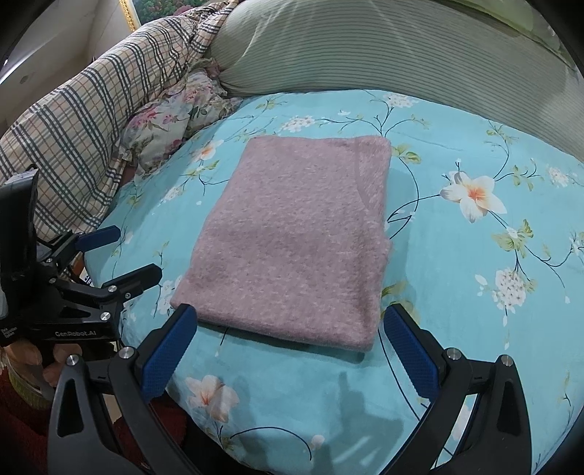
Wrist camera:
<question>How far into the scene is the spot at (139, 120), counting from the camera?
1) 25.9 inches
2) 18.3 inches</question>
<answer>2</answer>
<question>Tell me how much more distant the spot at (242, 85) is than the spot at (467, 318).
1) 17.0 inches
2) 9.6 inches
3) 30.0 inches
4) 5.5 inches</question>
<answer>1</answer>
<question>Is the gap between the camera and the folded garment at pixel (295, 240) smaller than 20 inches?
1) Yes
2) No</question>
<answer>1</answer>
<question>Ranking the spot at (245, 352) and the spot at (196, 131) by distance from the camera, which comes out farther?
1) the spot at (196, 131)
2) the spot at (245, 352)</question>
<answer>1</answer>
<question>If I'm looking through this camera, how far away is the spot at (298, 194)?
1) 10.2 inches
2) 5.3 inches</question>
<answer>1</answer>
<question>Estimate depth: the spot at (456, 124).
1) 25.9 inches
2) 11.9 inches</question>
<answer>2</answer>
